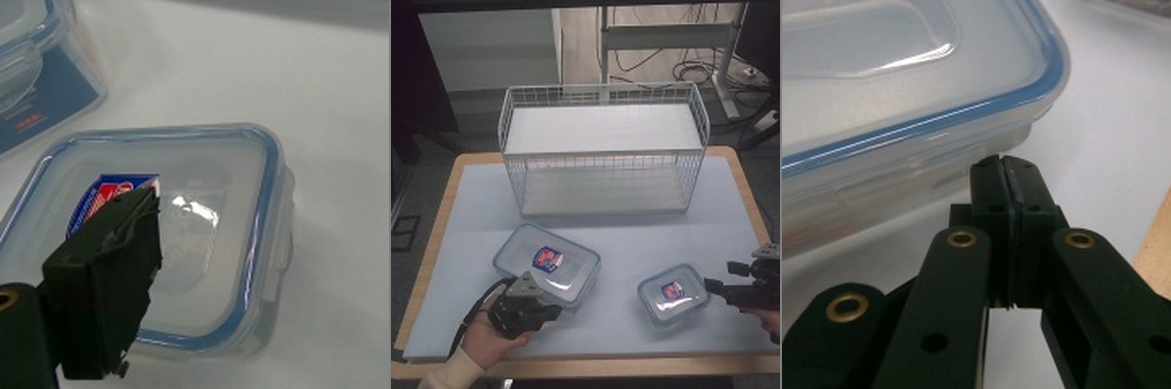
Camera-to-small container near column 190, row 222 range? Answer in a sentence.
The depth of the small container near column 190, row 222 is 14.4cm.

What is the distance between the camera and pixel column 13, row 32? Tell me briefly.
The scene depth at pixel column 13, row 32 is 25.6cm.

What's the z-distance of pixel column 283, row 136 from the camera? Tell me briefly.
From the lens, pixel column 283, row 136 is about 21.7cm away.

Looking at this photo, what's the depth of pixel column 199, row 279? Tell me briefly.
Pixel column 199, row 279 sits 13.0cm from the camera.

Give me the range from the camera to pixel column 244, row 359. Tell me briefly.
Measured from the camera, pixel column 244, row 359 is 16.1cm away.

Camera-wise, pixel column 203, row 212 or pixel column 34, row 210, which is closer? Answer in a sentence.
In this photo, of pixel column 203, row 212 and pixel column 34, row 210, the one closer to the camera is pixel column 203, row 212.

